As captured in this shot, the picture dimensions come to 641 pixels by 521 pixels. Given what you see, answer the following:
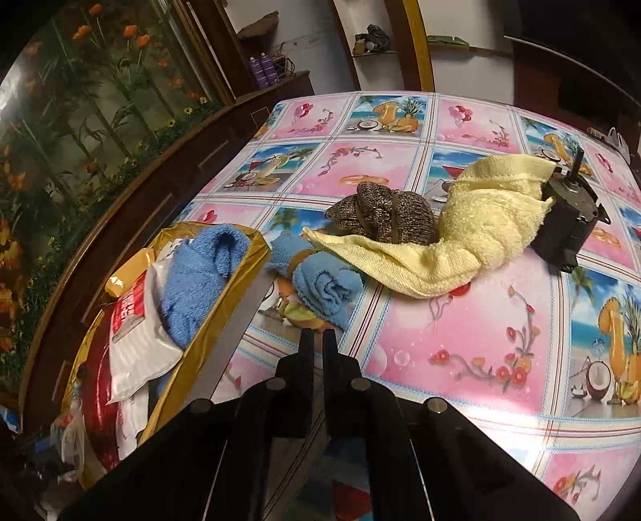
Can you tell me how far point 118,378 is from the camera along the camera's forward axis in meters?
0.115

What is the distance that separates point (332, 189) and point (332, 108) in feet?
0.786

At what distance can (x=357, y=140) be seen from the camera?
30.9cm

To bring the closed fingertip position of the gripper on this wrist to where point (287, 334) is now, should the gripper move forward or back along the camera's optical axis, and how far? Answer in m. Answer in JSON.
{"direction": "forward", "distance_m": 0.041}

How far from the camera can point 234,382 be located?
0.518ft

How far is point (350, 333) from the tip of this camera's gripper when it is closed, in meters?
0.035

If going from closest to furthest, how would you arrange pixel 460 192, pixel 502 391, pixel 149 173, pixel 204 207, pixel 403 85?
pixel 502 391, pixel 460 192, pixel 204 207, pixel 149 173, pixel 403 85

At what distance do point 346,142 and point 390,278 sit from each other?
25.4cm

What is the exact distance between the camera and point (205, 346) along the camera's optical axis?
0.140m

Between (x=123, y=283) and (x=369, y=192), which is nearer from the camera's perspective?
(x=369, y=192)

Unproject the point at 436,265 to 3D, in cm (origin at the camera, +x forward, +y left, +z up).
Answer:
(12.9, -6.8, 0.3)

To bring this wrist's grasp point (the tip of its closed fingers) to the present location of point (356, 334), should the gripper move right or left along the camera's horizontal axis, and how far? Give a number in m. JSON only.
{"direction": "right", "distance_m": 0.024}

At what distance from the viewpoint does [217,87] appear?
0.927 meters

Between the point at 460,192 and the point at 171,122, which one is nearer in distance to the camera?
the point at 460,192

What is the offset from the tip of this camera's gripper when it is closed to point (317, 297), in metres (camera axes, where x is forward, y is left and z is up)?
(0.031, 0.001, 0.020)

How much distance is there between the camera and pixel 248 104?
105.5cm

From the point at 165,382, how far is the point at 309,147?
34.2 centimetres

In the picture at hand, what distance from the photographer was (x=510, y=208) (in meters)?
0.112

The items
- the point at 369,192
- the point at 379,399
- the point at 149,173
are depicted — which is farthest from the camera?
the point at 149,173

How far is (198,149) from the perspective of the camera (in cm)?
95.5

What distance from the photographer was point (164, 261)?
0.184 m

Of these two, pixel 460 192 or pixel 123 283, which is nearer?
pixel 460 192

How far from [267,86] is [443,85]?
3.214 ft

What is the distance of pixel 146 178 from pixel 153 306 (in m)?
0.946

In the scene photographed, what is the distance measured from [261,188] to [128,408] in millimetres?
278

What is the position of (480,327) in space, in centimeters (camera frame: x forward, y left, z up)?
(13.1, -10.4, -3.5)

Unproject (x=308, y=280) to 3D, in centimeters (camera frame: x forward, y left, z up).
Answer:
(15.9, 0.6, -0.6)
